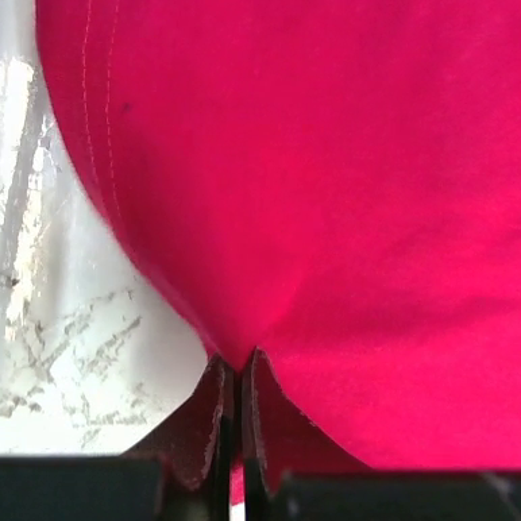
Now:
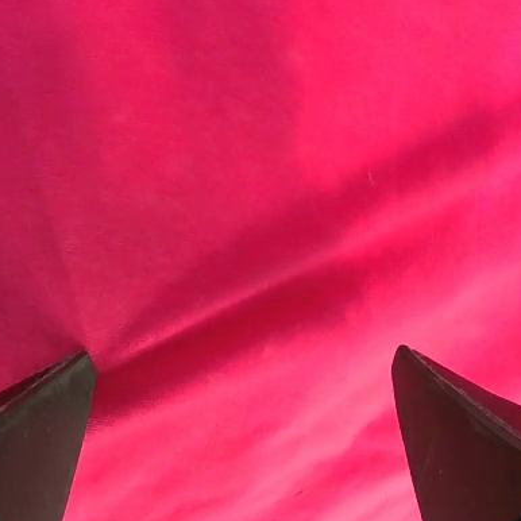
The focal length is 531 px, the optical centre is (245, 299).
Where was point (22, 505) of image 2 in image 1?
on the gripper
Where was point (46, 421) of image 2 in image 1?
on the gripper
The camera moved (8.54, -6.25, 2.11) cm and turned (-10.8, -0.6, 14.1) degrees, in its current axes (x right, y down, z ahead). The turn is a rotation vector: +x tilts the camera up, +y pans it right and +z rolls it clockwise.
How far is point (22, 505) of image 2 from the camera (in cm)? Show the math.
Match in image 1: it moves with the camera, so can't triangulate
Depth ≈ 10.3 cm
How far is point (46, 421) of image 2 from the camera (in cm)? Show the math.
Match in image 1: it moves with the camera, so can't triangulate
Depth ≈ 11.6 cm
